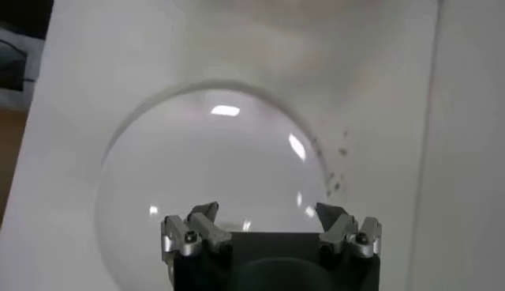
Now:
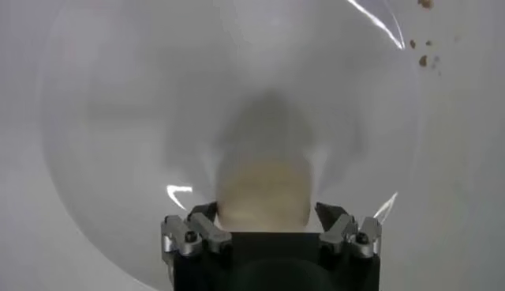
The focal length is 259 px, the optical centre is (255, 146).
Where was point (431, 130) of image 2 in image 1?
hidden
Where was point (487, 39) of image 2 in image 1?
[376, 180]
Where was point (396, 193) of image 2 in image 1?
hidden
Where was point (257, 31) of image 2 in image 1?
[237, 154]
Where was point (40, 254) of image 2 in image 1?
[62, 275]
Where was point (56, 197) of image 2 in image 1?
[83, 238]
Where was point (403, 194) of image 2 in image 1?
hidden
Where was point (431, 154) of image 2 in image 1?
hidden
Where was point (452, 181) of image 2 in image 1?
hidden
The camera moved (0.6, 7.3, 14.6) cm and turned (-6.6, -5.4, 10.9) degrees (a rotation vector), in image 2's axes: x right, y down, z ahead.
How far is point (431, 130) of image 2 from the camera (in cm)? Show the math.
Same point in image 1: hidden, so can't triangulate
Depth by eye ≈ 26.5 cm
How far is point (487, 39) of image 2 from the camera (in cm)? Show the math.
Same point in image 1: (376, 180)
Lens distortion: small
With the camera's turn undone = (376, 180) rotated by (6.6, 5.4, -10.9) degrees = (408, 124)
Shift in y = 124 - 39 = 85 px
Pixels from centre = 124 - 146 = -22 px
Depth = (focal length · move down - pixels from centre · move ahead) / shift = (259 · 7.3 - (-22) · 14.6) / 85 = (1890.7 - (-321.2)) / 85 = 2211.9 / 85 = 26.0 cm
